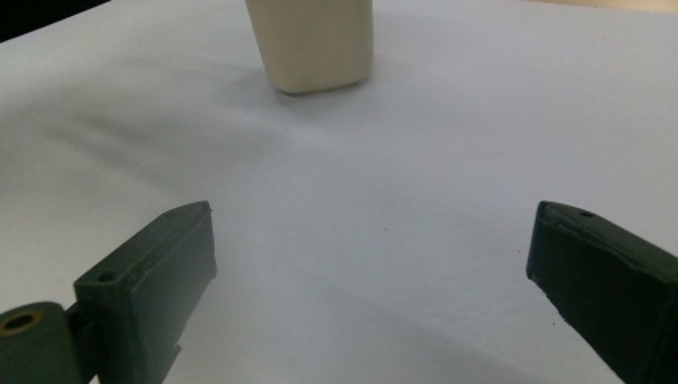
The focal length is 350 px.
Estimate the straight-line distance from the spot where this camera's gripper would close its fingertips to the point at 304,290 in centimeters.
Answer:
6.1

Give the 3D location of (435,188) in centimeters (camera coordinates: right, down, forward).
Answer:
(5.2, -0.2, 18.7)

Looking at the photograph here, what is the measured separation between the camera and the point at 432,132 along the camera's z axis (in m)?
0.219

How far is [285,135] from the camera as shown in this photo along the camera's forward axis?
0.768ft

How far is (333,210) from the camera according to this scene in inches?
7.27

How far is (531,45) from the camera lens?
278 millimetres

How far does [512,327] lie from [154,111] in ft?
0.924

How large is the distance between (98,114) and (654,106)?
0.396m

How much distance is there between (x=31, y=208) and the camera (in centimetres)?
21.2

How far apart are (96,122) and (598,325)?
1.080 feet

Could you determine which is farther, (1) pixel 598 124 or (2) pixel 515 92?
(2) pixel 515 92

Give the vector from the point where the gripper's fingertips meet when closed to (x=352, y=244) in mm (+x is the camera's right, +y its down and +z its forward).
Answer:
(-2, 19, 56)

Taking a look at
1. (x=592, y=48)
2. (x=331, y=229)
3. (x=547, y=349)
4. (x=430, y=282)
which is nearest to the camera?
(x=547, y=349)

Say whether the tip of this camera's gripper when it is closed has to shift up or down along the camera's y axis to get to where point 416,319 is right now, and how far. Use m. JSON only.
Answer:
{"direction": "down", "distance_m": 0.045}

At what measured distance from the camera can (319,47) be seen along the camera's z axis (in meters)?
0.232

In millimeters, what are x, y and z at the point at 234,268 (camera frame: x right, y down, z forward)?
(-50, 37, 167)

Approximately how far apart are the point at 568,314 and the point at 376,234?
97mm

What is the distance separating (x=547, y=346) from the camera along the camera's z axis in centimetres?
12.8

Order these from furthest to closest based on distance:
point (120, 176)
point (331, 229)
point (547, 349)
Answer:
point (120, 176), point (331, 229), point (547, 349)

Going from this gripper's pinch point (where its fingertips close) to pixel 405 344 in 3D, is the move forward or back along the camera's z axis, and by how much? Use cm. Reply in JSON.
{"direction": "forward", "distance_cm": 2.2}

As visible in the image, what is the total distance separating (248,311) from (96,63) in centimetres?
34.4

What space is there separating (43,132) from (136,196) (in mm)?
137

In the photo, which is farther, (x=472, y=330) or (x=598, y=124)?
(x=598, y=124)

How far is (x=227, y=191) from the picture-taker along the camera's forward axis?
0.668 ft

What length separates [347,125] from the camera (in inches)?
9.17

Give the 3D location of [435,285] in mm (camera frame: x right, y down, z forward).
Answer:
(42, 41, 149)
